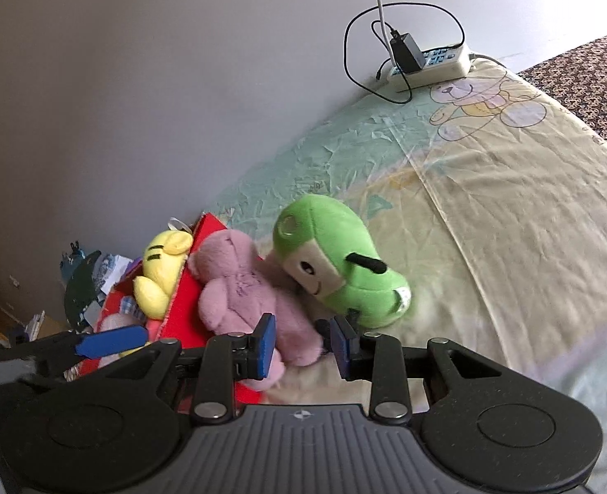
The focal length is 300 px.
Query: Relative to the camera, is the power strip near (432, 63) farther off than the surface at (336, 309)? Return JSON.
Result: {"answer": true}
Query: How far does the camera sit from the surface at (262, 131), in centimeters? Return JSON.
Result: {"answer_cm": 68.7}
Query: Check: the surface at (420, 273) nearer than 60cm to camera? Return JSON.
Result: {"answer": true}
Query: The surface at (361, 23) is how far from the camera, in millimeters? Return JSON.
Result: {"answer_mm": 500}
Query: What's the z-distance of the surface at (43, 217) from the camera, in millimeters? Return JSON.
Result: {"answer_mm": 873}
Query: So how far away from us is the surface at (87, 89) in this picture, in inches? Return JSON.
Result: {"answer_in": 22.4}
